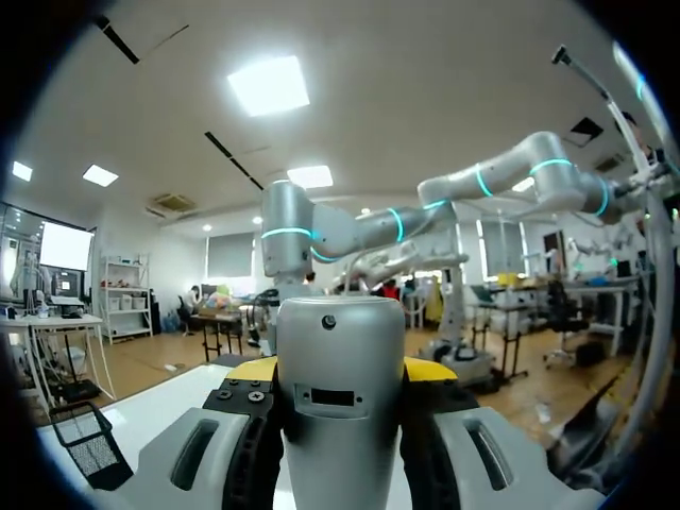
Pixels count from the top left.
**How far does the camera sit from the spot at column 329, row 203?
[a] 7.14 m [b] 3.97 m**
[b] 3.97 m

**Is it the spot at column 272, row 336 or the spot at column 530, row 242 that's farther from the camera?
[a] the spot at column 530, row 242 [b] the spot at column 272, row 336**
[a] the spot at column 530, row 242

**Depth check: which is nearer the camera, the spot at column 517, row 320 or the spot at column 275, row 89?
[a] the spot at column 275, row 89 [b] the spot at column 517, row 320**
[a] the spot at column 275, row 89

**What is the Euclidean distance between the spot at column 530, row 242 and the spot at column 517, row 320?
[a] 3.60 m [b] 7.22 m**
[a] 3.60 m

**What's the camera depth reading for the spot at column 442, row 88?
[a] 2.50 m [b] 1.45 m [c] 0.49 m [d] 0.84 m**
[b] 1.45 m

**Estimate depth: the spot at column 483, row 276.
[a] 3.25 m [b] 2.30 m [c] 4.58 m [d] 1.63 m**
[c] 4.58 m

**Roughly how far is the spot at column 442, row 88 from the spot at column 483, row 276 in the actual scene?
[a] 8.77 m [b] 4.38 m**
[b] 4.38 m

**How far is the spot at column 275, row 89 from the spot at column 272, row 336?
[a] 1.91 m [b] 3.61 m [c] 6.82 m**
[a] 1.91 m

